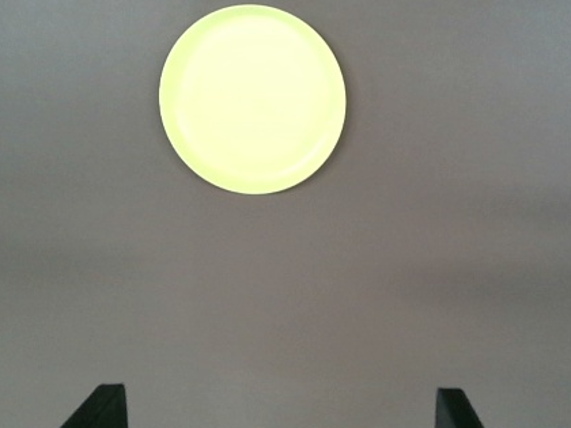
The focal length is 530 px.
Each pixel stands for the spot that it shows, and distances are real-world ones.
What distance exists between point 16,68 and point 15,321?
0.937 feet

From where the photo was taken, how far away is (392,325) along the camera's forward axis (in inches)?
23.49

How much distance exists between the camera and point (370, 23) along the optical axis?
1.679 feet

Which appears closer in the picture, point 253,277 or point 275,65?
point 275,65

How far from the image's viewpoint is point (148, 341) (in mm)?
622

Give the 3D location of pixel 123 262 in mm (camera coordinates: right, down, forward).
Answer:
(-180, 54, 598)

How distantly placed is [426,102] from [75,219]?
0.395 metres

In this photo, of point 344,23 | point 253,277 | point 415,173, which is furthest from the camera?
point 253,277

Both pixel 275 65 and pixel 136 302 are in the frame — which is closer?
pixel 275 65

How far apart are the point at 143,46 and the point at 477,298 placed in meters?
0.447

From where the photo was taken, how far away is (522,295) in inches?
22.67

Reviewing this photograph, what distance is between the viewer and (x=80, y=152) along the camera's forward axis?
1.862 feet

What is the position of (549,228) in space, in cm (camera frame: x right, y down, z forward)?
(28.8, 1.6, 55.3)

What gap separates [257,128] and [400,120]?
0.147 metres

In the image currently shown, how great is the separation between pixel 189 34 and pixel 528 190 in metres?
0.383

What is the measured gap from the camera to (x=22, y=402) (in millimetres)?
657

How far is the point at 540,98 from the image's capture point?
518mm

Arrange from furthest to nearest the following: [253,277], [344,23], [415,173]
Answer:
[253,277] → [415,173] → [344,23]

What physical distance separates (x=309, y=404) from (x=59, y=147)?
0.405 metres

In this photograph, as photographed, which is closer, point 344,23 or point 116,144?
point 344,23

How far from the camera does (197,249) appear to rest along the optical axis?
0.588 metres

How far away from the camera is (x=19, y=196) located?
585 millimetres

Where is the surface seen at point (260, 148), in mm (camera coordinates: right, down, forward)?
(-25, -68, 550)
